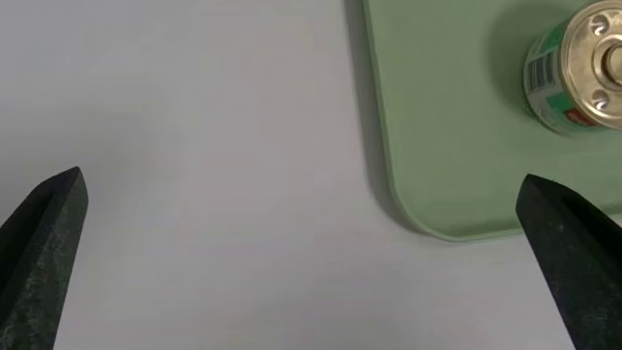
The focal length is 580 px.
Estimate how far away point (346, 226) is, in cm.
29.0
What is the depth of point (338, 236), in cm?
28.9
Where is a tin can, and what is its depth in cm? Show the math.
Location: (606, 59)
Endpoints: (596, 1), (608, 128)
Apparent size = sqrt((608 - 596)**2 + (128 - 1)**2) = 128 px
True size ~ 6.1 cm
Distance = focal length * true size / apparent size = 580 * 6.1 / 128 = 27.6 cm
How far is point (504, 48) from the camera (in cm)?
30.7
